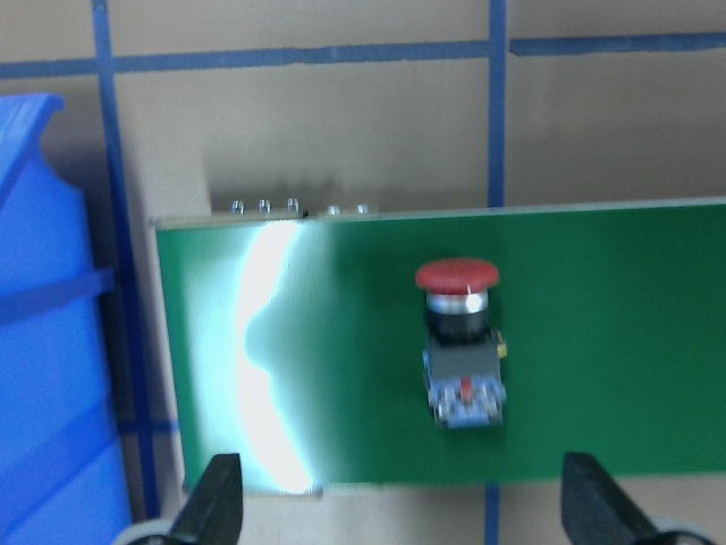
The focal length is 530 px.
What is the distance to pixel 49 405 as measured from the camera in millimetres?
283

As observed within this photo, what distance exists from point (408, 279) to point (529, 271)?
0.062 metres

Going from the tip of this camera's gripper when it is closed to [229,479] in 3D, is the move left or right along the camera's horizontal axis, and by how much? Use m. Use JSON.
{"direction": "left", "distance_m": 0.047}

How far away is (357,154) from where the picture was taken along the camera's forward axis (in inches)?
12.98

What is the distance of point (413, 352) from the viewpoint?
28.2cm

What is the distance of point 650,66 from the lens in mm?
317

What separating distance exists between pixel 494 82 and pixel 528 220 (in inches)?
4.10

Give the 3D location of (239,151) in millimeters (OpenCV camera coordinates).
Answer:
(-79, -77, 331)

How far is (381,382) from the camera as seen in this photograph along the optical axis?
285 millimetres

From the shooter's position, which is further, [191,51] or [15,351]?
[191,51]

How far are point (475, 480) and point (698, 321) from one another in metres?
0.146

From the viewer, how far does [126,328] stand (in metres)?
0.352

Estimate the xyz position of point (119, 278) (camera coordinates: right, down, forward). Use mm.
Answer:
(-162, 3, 346)

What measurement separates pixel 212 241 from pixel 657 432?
0.851 ft

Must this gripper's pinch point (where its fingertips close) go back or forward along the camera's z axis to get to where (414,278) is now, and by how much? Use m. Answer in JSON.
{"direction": "forward", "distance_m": 0.114}

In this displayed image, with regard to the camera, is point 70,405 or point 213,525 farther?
point 70,405

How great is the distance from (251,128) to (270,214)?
0.085 meters

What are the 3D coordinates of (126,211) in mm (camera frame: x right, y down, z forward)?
(-154, -41, 339)

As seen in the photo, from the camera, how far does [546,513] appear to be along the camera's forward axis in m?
0.366

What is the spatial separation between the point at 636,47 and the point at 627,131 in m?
0.049

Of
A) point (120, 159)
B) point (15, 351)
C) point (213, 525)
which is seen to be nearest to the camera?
point (213, 525)

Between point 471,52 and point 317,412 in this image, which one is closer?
point 317,412

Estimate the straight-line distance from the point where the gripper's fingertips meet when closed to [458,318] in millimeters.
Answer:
113

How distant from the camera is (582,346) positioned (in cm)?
27.9

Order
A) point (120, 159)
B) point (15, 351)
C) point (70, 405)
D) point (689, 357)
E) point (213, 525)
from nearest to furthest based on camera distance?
point (213, 525)
point (15, 351)
point (689, 357)
point (70, 405)
point (120, 159)

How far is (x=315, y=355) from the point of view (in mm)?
284

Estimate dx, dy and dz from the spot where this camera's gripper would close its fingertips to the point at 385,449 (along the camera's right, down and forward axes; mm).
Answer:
(-2, 39, 130)
